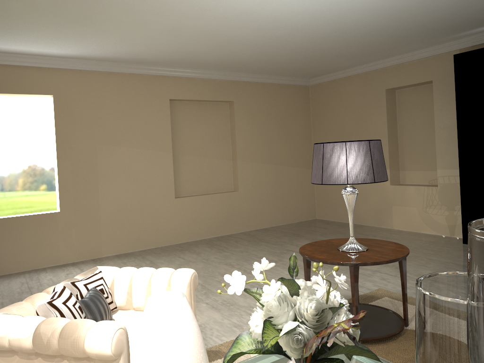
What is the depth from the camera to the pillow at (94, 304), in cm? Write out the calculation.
Edges: (92, 287), (108, 320)
Actual size parallel to the image plane ≈ 17.4 cm
Size in pixels = sqrt((108 - 92)^2 + (320 - 287)^2) = 37 px
Focal length ≈ 420 px
Depth = focal length * actual size / size in pixels = 420 * 17.4 / 37 = 197.5 cm
